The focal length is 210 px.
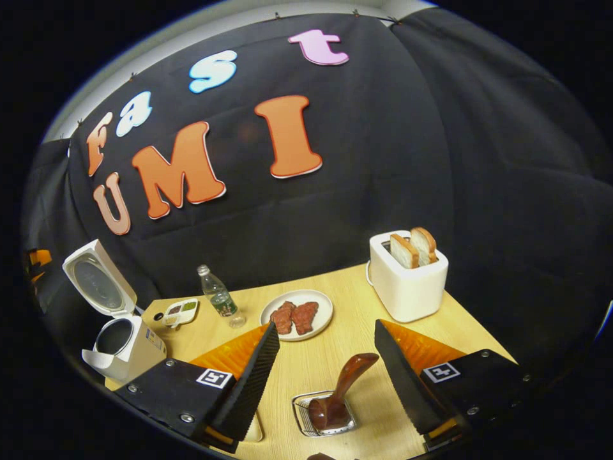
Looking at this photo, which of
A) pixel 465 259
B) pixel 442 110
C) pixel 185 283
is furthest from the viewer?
pixel 185 283

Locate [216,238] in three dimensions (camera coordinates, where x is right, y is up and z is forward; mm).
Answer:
(-337, -35, 713)

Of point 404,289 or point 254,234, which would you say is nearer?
point 404,289

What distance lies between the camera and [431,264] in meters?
0.33

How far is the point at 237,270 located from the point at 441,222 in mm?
860

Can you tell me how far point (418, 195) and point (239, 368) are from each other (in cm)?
78.3

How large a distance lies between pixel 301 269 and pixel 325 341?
39.4 cm

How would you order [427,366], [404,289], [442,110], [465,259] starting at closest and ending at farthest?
[427,366]
[404,289]
[442,110]
[465,259]

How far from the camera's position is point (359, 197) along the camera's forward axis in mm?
681

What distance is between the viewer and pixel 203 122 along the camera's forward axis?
1.777ft

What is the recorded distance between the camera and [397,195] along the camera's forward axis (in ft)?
2.22

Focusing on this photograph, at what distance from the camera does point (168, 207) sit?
2.117 feet

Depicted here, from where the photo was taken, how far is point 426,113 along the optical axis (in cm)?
55.3

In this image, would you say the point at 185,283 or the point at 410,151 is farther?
the point at 185,283

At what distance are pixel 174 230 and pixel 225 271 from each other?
0.28 metres

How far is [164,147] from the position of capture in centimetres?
55.1

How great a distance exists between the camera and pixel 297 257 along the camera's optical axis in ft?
2.48

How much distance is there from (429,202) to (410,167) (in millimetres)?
179

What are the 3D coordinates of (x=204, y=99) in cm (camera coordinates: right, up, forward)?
(-36.9, 51.8, 50.5)

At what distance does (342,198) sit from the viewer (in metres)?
0.68

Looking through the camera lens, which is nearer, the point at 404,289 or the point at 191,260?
the point at 404,289

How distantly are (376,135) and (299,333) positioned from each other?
0.72 meters

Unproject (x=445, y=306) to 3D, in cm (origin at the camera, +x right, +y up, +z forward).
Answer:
(33.2, -21.1, 37.5)
